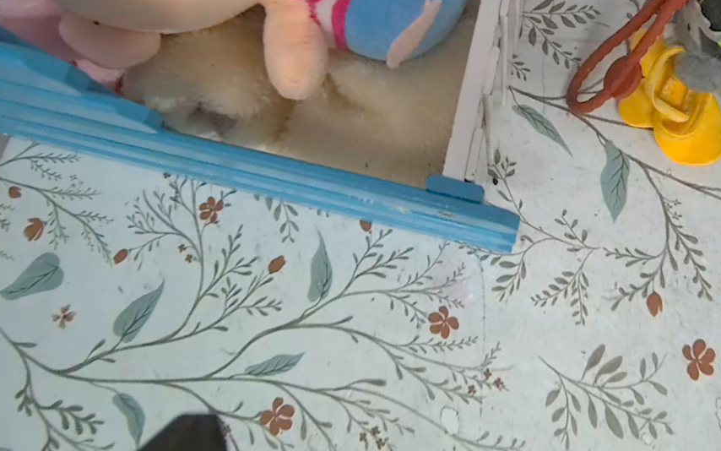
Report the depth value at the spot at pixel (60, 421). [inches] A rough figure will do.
13 in
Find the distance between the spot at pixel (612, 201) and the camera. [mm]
275 mm
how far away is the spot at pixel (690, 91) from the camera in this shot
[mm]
255 mm
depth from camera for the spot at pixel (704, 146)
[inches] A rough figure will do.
10 in
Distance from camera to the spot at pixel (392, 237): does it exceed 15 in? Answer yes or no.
no
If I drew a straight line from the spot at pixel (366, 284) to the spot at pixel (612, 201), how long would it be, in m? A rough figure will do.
0.13 m
